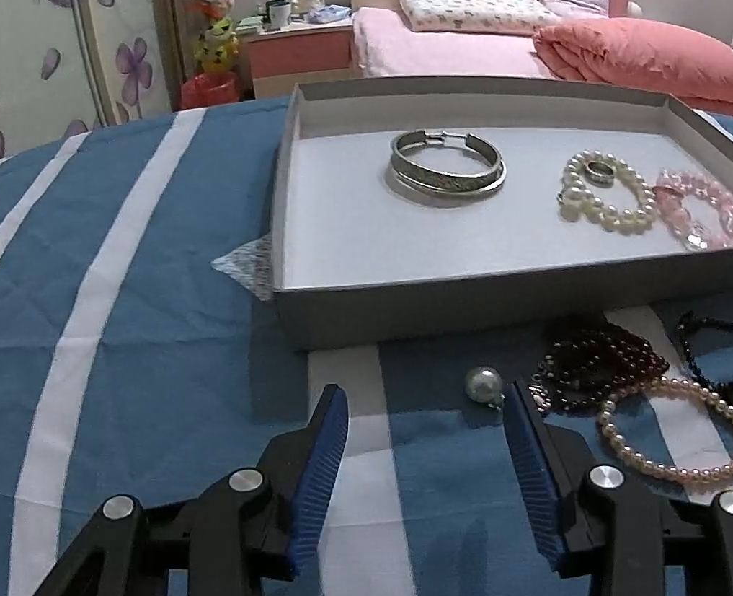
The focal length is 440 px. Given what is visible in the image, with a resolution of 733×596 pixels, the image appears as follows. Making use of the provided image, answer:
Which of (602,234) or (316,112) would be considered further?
(316,112)

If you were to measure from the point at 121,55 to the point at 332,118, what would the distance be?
5.055 ft

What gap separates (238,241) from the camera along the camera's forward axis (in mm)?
225

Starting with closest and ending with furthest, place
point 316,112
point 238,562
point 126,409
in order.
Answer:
point 238,562
point 126,409
point 316,112

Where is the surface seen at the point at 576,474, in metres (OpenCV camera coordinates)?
(0.038, 0.033, 0.071)

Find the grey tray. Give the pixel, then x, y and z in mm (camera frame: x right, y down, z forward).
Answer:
[471,312], at (40, 5, 166)

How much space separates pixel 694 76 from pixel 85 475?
147.5cm

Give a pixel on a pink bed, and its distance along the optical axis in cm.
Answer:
(500, 45), 140.1 cm

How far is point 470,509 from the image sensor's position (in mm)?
129

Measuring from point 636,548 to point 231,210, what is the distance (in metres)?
0.243

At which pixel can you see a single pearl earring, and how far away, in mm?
[480,384], 151 mm

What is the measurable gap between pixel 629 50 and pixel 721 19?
2105 millimetres

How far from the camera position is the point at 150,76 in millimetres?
1579

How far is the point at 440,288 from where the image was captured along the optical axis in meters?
0.153

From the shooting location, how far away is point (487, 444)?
144 mm

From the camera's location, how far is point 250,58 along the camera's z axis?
1.681 metres

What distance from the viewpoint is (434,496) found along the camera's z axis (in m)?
0.134

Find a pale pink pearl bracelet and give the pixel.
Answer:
[680,434]

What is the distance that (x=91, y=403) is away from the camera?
0.160m

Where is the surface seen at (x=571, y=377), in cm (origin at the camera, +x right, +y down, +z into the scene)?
(7.7, 3.1, 15.5)

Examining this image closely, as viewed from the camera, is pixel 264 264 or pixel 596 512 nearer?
pixel 596 512
